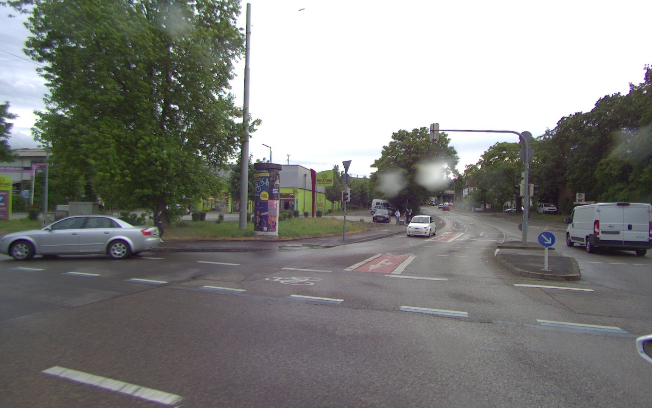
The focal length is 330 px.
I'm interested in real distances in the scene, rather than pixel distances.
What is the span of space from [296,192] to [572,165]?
120 feet

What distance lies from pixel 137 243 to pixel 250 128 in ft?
40.5

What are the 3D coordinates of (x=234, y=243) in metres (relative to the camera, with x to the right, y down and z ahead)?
(-4.23, 1.62, 15.12)

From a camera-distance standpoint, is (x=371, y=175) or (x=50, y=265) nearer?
(x=50, y=265)

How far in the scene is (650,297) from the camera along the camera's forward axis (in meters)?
6.23

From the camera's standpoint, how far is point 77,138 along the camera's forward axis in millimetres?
14723

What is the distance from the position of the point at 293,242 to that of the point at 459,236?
38.0ft

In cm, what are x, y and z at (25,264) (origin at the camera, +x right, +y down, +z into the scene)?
(-733, 135, 809)

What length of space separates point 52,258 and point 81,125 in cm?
723

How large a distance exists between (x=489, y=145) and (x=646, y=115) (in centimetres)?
3692

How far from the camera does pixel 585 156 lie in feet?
121

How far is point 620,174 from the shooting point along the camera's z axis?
116 feet

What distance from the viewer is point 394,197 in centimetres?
5387

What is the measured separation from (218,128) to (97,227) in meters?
8.09

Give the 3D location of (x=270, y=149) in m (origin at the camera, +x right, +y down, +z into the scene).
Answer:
(-7.13, -6.68, 40.91)

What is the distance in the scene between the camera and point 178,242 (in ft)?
47.8

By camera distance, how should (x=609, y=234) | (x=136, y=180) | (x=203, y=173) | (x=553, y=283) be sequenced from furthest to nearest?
(x=203, y=173) → (x=136, y=180) → (x=609, y=234) → (x=553, y=283)

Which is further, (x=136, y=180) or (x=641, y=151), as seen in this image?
(x=641, y=151)

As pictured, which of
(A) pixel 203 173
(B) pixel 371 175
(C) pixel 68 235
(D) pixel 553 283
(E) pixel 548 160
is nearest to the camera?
(D) pixel 553 283

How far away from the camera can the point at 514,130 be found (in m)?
17.4

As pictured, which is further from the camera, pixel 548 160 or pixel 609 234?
pixel 548 160

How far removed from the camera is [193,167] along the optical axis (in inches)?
738

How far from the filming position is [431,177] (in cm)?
5270
